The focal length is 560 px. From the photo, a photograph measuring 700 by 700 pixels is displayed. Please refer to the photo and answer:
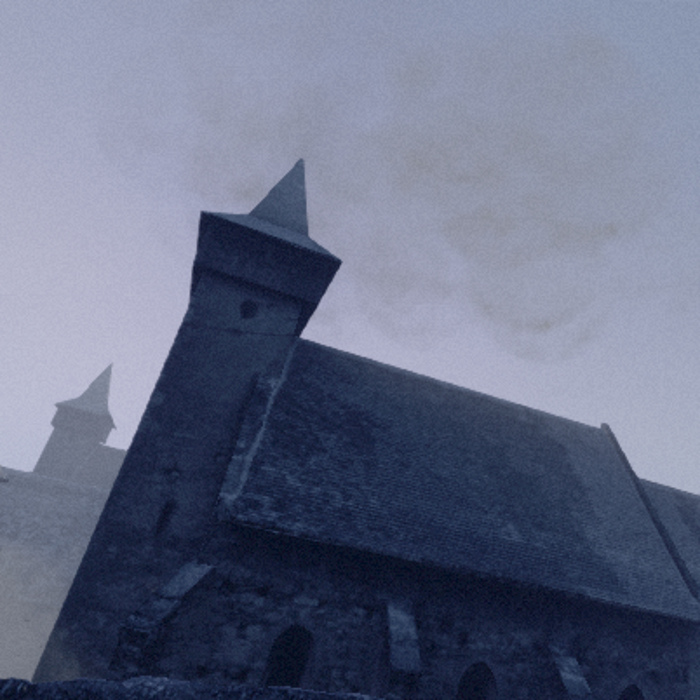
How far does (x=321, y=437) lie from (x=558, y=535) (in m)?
7.17

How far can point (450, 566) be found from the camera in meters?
12.9

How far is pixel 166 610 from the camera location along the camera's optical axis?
1122cm

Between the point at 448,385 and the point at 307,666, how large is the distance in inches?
397

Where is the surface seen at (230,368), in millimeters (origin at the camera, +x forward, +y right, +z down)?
(16371, -3244, 498)

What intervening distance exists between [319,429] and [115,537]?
536 cm

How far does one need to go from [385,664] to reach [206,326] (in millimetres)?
9842

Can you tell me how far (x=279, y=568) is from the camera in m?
12.7

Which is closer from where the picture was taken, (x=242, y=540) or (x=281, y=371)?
(x=242, y=540)

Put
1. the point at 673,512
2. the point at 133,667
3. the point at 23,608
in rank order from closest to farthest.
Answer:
the point at 133,667
the point at 673,512
the point at 23,608

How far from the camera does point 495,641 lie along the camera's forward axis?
13233 millimetres

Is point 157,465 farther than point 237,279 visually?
No

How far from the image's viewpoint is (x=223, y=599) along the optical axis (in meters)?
12.2

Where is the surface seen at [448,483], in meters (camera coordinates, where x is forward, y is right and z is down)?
(15.61, 2.84, 3.73)

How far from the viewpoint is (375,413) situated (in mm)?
17066

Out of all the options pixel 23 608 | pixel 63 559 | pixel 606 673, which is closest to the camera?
pixel 606 673

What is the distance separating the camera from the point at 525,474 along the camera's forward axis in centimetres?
1706

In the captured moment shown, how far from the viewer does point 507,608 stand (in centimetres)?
1355

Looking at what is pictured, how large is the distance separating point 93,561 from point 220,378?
5135mm

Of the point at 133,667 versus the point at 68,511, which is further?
the point at 68,511

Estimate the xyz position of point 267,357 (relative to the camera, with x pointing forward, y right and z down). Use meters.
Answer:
(16.74, -2.29, 0.21)

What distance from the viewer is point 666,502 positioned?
1945cm

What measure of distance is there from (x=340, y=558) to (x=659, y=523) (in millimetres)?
10846
